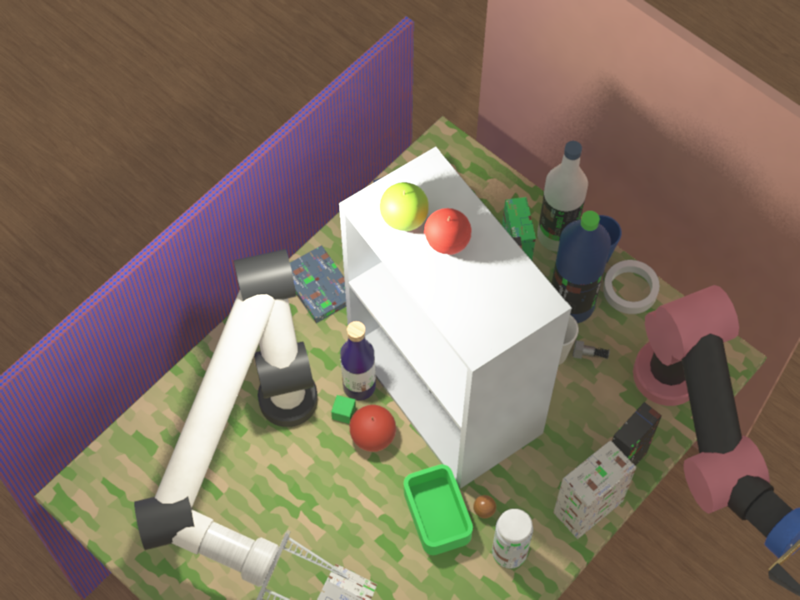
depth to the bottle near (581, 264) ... 8.5 ft.
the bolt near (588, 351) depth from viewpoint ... 9.0 ft.
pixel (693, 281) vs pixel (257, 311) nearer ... Pixel (257, 311).
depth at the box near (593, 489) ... 8.1 ft.
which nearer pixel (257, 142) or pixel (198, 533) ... Pixel (198, 533).
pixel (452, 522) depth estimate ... 8.5 ft.
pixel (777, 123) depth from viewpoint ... 8.1 ft.
